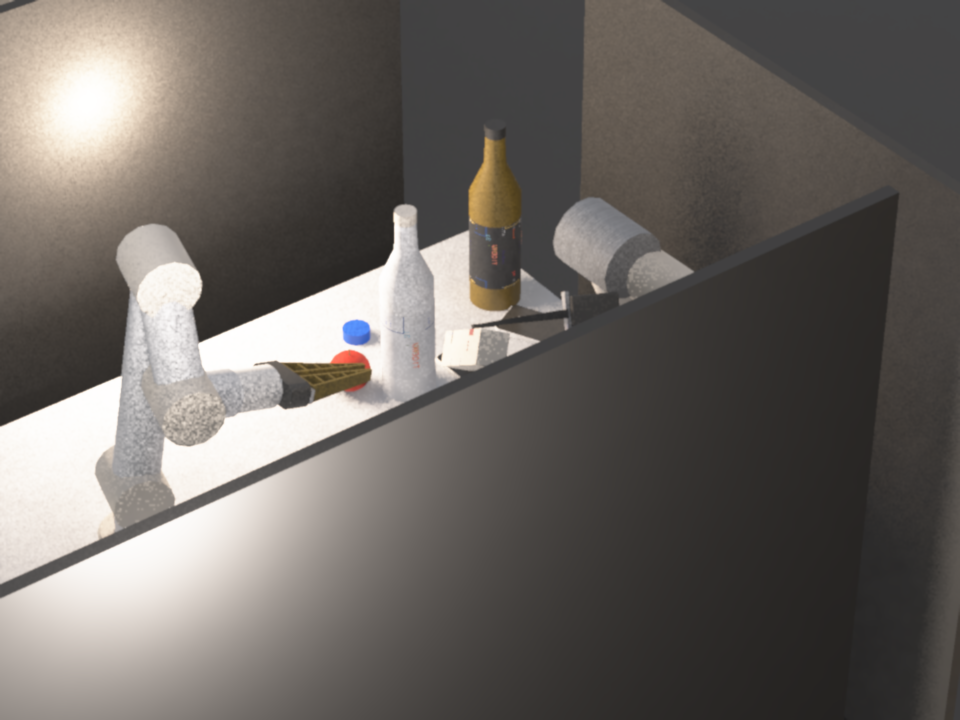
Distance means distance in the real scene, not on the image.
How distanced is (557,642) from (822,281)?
549mm

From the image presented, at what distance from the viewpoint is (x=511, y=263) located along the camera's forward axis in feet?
13.656

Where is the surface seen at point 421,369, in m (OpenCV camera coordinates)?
(-0.082, 0.013, 4.006)

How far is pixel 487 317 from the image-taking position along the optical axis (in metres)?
4.194

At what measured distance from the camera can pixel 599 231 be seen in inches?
146.43

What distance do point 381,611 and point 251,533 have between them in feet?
0.859

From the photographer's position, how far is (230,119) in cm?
423.2

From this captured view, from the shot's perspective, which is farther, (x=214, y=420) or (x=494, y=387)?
(x=214, y=420)

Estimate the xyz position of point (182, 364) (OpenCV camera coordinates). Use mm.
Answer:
(-367, 6, 3535)

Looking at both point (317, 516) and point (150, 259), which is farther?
point (150, 259)

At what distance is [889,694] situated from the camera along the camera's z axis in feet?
14.118

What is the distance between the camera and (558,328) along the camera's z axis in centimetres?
415.9

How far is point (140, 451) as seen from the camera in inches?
143.98

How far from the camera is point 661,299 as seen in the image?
10.876 feet

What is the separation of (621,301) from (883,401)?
47.5 cm

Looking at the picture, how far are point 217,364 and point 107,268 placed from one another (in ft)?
0.845

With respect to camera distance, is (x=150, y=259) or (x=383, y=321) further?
(x=383, y=321)
